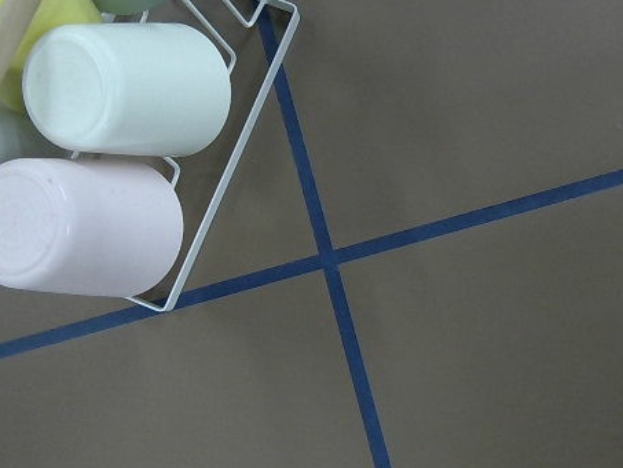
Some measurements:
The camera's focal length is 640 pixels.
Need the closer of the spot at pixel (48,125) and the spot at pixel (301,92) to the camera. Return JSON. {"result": "spot at pixel (48,125)"}
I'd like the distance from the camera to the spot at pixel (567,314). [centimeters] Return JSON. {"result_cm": 40.1}
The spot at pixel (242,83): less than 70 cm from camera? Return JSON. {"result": true}
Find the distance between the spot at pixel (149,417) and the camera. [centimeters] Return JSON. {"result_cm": 43.1}
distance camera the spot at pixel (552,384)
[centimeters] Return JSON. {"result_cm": 39.7}
